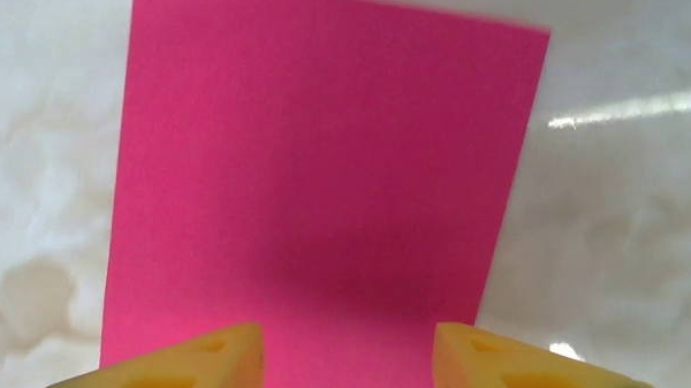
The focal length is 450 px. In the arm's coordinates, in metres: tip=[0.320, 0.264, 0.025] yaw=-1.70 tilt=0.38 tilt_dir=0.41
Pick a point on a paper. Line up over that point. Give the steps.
Paper: at (324, 181)
Where the gripper would land: (362, 312)
Offset right in the image ≈ -0.009 m
Offset up in the image ≈ 0.031 m
Image right, in the arm's axes = (cos(yaw), sin(yaw)) = (cos(-1.70), sin(-1.70)) = (-0.129, -0.992)
Image up, in the arm's axes = (-sin(yaw), cos(yaw)) = (0.992, -0.129)
Move = offset right · image right + offset up · image up = -0.009 · (-0.129, -0.992) + 0.031 · (0.992, -0.129) = (0.032, 0.005) m
Goal = tip + move = (0.320, 0.264) + (0.032, 0.005) = (0.352, 0.269) m
Distance to move = √(0.032² + 0.005²) = 0.032 m
Lined up before the move (within 0.02 m)? 0.032 ≥ 0.02, so no
